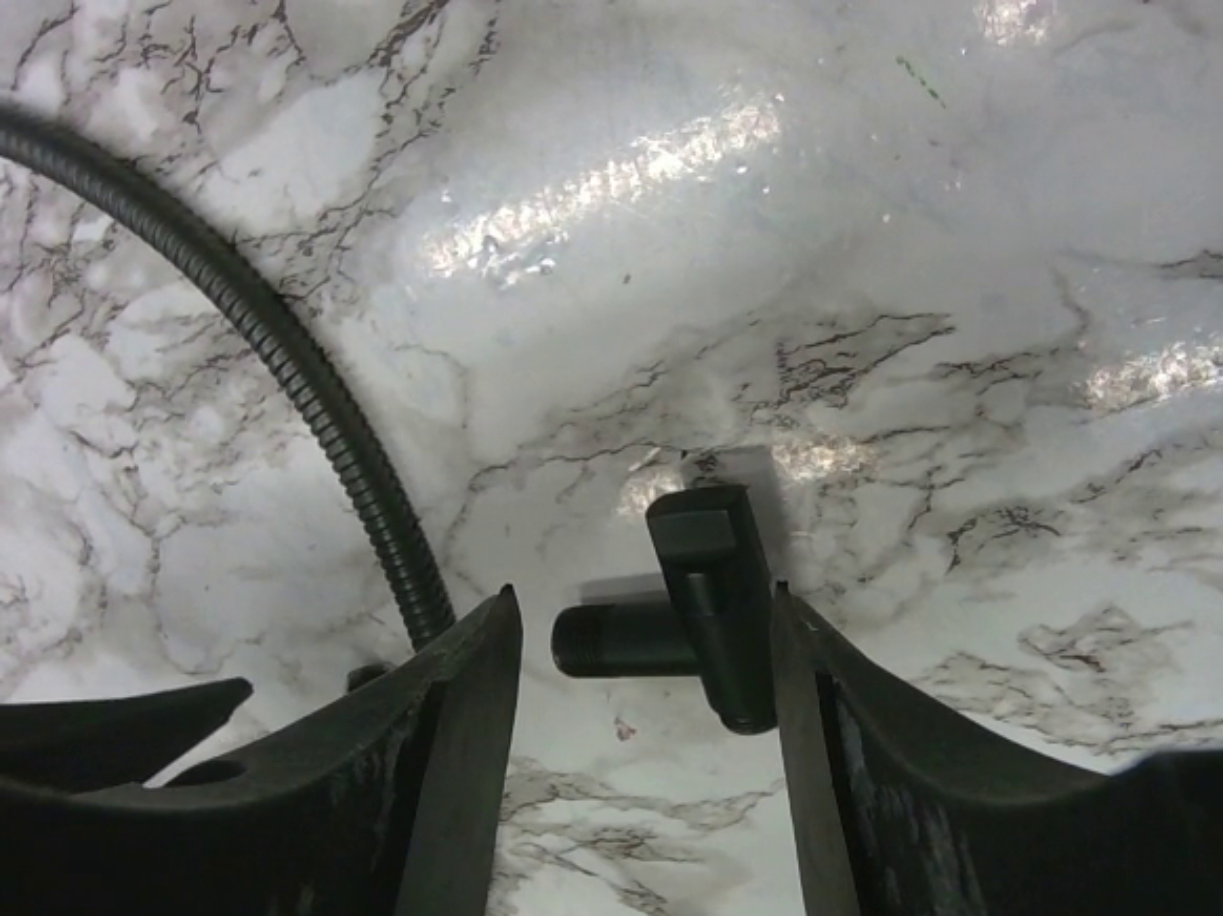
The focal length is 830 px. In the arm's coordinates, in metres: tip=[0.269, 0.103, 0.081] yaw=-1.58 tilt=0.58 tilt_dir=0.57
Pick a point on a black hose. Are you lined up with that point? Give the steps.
Black hose: pixel (38, 146)
Going straight down, the gripper lands at: (721, 517)
Error right in the image: about -0.201 m
Error up in the image: about 0.082 m
Image right, in the arm's axes = (cos(yaw), sin(yaw)) = (cos(-1.58), sin(-1.58)) = (-0.009, -1.000)
Image up, in the arm's axes = (-sin(yaw), cos(yaw)) = (1.000, -0.009)
Move = error right * image right + error up * image up = -0.201 * (-0.009, -1.000) + 0.082 * (1.000, -0.009) = (0.084, 0.200) m
Goal = tip + move = (0.269, 0.103) + (0.084, 0.200) = (0.353, 0.303) m
Length of the move = sqrt(0.084^2 + 0.200^2) = 0.217 m
Lined up (within 0.02 m)? 0.217 >= 0.02, so no
